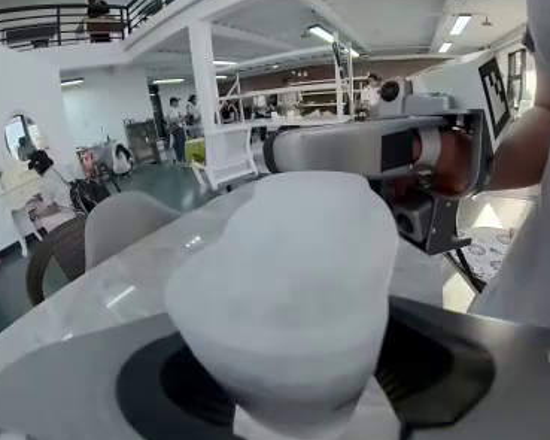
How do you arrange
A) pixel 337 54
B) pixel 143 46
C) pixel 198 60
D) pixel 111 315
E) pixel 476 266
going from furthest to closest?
pixel 143 46 > pixel 198 60 > pixel 337 54 > pixel 476 266 > pixel 111 315

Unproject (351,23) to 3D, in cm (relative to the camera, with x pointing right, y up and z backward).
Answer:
(145.5, 396.6, -333.4)

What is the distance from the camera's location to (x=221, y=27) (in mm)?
3284

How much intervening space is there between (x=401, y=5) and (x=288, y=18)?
6.820 feet

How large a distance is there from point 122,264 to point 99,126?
5927 mm

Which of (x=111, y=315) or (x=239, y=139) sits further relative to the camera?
(x=239, y=139)

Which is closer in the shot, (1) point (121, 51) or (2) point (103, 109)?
(1) point (121, 51)

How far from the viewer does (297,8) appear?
2.77 metres

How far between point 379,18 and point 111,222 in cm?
513.1

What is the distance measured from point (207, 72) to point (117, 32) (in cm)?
312.3

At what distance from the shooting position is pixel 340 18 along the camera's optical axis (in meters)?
3.06

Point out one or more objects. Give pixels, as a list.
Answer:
- container (292, 275)

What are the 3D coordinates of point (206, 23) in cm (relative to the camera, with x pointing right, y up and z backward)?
(-114.2, 290.7, -260.0)

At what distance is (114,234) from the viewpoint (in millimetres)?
723

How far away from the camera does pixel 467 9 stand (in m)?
1.84

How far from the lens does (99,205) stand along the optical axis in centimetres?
71.7

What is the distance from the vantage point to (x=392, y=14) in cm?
269.4

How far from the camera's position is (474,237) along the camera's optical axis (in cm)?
75.0
